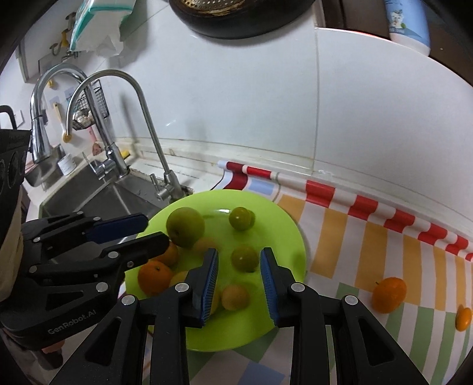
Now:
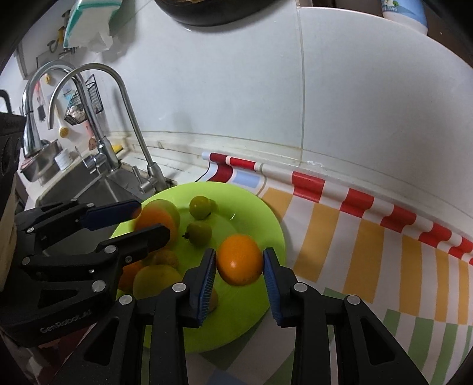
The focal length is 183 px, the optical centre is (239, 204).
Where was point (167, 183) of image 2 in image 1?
[183, 191]
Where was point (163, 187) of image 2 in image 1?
[179, 195]
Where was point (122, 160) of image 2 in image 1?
[130, 167]
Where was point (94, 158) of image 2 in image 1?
[102, 164]
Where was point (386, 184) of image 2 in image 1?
[388, 190]
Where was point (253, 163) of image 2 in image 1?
[269, 172]
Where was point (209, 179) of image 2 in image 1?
[225, 187]
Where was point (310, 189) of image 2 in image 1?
[321, 196]
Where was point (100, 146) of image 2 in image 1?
[109, 152]
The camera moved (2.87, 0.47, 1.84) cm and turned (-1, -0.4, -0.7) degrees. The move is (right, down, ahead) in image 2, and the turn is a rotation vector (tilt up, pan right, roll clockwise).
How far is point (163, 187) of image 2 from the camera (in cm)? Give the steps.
In image 1: (179, 195)
Lens distortion: too large to triangulate
Depth by eye ≈ 30.9 cm
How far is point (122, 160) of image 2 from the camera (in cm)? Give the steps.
In image 1: (130, 167)
Lens distortion: too large to triangulate
Depth by eye ≈ 44.8 cm
